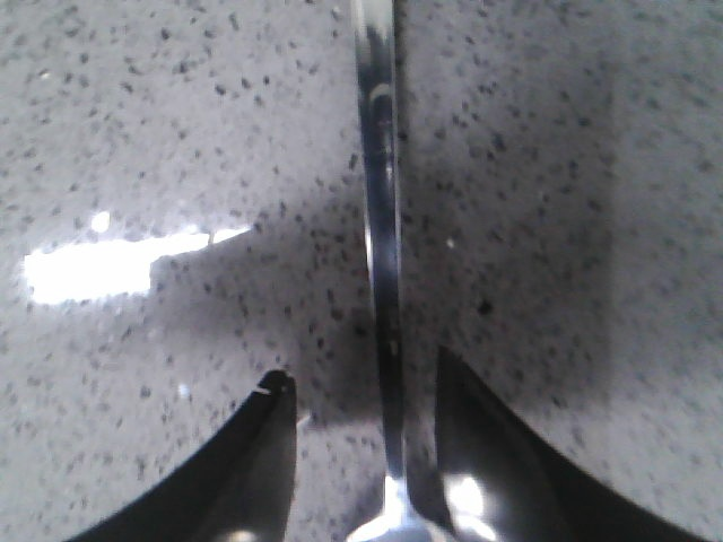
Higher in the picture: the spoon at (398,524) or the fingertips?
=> The fingertips.
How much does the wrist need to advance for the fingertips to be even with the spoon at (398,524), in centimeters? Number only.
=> 1.3
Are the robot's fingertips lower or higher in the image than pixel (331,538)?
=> Higher.
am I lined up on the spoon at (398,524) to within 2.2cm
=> No.
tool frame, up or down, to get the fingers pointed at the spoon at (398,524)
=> down
